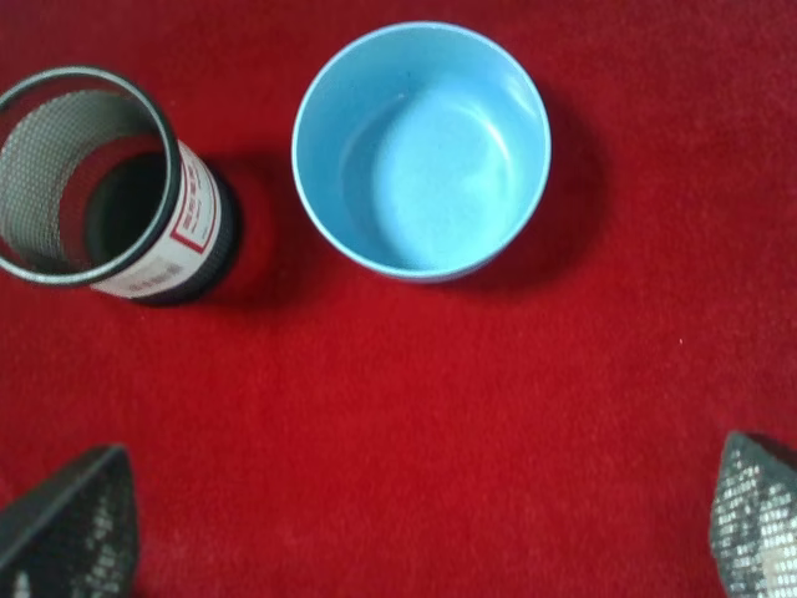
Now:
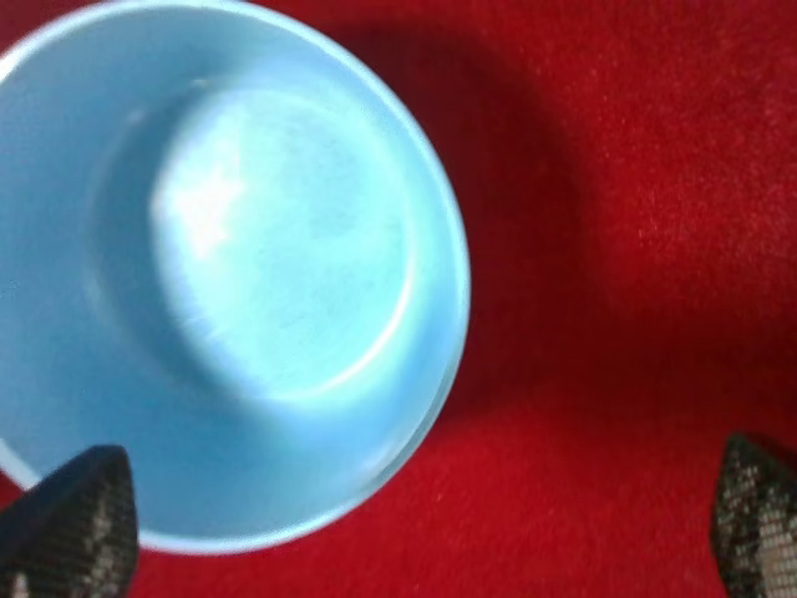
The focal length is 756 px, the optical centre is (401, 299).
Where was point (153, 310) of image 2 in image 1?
[366, 210]
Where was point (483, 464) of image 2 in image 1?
[548, 316]
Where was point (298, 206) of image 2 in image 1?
[451, 160]
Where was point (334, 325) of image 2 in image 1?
[465, 227]
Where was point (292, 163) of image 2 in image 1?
[450, 138]
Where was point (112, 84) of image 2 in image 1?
[376, 78]
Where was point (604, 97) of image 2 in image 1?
[618, 115]
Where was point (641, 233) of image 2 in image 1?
[641, 185]
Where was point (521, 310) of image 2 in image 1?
[572, 225]
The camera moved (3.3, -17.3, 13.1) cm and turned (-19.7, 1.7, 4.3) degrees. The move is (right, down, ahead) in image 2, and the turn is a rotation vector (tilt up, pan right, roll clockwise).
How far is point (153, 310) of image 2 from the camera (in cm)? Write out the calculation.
Match in image 1: (366, 210)
Lens distortion: small
With the camera's turn undone = (366, 210) rotated by (19.7, -1.7, -4.3) degrees = (320, -72)
Disparity in y = -72 - 310 = -382 px
Pixels from centre = -72 - 299 = -371 px
Depth = (focal length · move down - pixels from centre · move ahead) / disparity = (756 · (-17.3) - (-371) · 13.1) / (-382) = (-13078.8 - (-4860.1)) / (-382) = -8218.7 / (-382) = 21.5 cm
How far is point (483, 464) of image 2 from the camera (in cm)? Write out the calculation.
Match in image 1: (548, 316)
Lens distortion: small
With the camera's turn undone = (548, 316) rotated by (19.7, -1.7, -4.3) degrees = (523, 37)
Disparity in y = 37 - 464 = -427 px
Pixels from centre = 37 - 299 = -262 px
Depth = (focal length · move down - pixels from centre · move ahead) / disparity = (756 · (-17.3) - (-262) · 13.1) / (-427) = (-13078.8 - (-3432.2)) / (-427) = -9646.6 / (-427) = 22.6 cm
